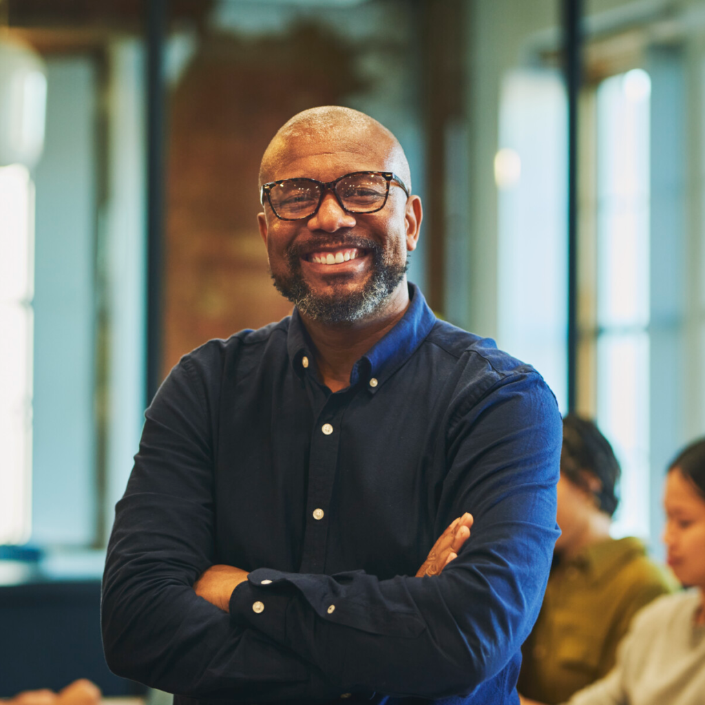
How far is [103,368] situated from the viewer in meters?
8.32

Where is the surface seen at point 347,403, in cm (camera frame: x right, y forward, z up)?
(-1, 264, -8)

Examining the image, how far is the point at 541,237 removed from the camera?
8633 mm

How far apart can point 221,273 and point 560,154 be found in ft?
5.68

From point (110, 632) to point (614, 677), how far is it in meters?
1.93

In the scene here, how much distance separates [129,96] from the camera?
861cm

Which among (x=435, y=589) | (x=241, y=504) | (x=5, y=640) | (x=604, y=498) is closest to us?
(x=435, y=589)

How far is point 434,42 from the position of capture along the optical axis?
9.12 meters

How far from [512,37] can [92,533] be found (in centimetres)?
309

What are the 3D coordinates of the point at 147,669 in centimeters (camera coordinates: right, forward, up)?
(-27, 236, -42)

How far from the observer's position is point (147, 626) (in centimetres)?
238

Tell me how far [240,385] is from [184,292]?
19.5 ft

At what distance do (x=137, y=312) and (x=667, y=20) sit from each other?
2.79 metres

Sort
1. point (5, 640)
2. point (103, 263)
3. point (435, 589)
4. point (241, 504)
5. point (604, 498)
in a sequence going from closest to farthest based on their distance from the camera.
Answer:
point (435, 589) < point (241, 504) < point (604, 498) < point (5, 640) < point (103, 263)

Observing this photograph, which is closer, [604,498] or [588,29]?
[604,498]

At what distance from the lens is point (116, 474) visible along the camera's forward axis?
8352mm

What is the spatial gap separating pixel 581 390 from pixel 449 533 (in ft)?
18.3

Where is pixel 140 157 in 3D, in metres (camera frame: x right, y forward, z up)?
(-1.01, 8.55, 0.93)

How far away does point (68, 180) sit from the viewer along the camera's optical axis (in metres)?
8.44

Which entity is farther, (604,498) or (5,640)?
(5,640)

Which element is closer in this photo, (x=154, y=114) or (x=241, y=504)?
(x=241, y=504)

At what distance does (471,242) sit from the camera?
9.04 meters

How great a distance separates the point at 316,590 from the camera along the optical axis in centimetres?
226
